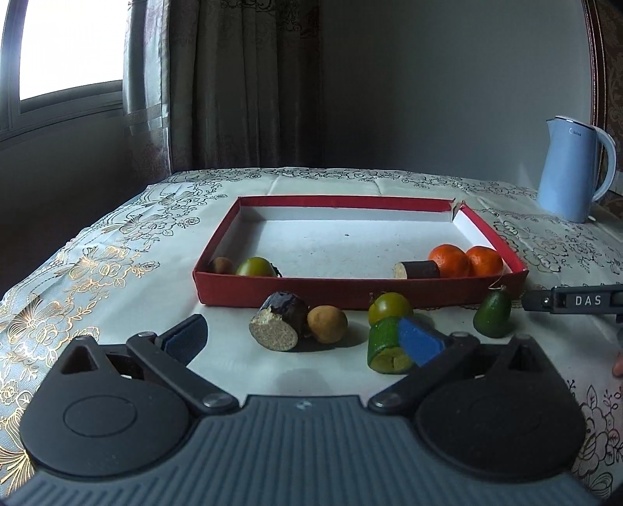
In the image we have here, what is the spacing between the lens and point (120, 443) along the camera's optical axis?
0.128 ft

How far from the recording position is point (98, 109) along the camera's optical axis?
23.55 inches

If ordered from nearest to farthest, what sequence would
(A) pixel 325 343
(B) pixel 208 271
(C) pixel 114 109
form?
1. (A) pixel 325 343
2. (B) pixel 208 271
3. (C) pixel 114 109

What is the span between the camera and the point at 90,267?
28.3cm

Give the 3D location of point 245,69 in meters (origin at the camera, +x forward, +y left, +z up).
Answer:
(0.800, 0.186, 0.572)

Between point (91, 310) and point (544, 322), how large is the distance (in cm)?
43.2

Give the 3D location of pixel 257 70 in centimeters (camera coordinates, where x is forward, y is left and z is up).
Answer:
(83.4, 15.4, 58.9)

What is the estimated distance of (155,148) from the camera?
2.217 feet

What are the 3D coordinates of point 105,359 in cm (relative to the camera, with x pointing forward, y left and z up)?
(7.1, 6.2, -3.5)

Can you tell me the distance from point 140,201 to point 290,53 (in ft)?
3.051

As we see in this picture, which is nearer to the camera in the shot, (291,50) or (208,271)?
(208,271)

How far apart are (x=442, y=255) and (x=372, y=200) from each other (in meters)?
0.159

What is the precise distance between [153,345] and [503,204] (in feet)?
2.070

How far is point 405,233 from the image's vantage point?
35.7 centimetres

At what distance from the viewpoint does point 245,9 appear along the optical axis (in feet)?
2.281

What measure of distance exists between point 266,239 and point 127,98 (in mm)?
663

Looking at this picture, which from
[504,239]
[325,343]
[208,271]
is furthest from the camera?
[504,239]

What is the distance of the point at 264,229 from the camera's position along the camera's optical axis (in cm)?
36.6

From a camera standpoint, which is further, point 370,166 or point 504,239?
point 370,166

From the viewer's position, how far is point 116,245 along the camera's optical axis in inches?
13.08

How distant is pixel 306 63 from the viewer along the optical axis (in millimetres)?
1135

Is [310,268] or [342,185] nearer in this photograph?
[310,268]

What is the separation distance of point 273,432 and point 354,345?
0.520ft
